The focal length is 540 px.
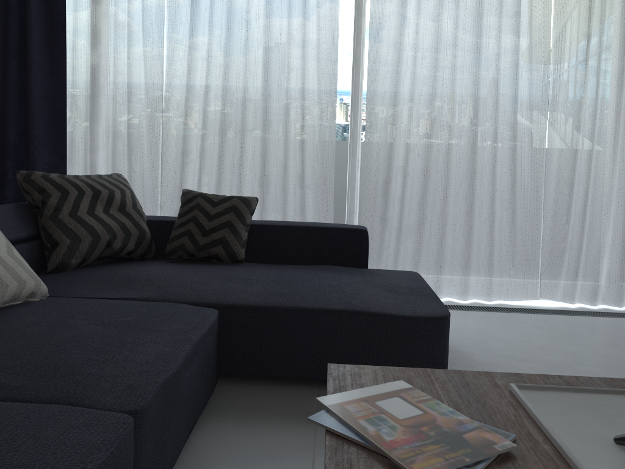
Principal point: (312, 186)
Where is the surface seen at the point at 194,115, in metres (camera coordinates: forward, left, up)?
(3.44, 0.75, 0.45)

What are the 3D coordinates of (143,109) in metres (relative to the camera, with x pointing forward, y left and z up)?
(3.48, 1.09, 0.49)

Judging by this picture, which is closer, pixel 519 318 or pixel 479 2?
pixel 519 318

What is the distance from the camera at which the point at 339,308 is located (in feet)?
6.43

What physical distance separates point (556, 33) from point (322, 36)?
1429 mm

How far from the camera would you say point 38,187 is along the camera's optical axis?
2.39m

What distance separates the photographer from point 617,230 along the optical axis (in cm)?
333

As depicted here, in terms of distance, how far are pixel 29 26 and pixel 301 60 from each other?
5.60 feet

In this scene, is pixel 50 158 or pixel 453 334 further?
pixel 50 158

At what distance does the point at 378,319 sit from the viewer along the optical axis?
194cm

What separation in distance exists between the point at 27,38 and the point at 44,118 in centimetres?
50

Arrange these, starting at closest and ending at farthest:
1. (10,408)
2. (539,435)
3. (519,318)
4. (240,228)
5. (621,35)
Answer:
(539,435), (10,408), (240,228), (519,318), (621,35)

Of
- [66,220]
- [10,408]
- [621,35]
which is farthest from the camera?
[621,35]

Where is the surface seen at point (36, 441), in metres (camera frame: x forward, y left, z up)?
(0.95, 0.49, -0.45)

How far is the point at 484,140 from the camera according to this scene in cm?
336

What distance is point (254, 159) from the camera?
3.47m

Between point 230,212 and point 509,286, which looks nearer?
point 230,212

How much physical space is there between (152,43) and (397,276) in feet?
7.08

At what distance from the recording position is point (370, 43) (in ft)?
10.9

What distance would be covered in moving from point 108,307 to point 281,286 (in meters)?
0.67

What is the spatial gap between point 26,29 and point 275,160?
1.76m

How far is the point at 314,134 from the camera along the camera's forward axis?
135 inches

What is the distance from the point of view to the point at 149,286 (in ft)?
6.86
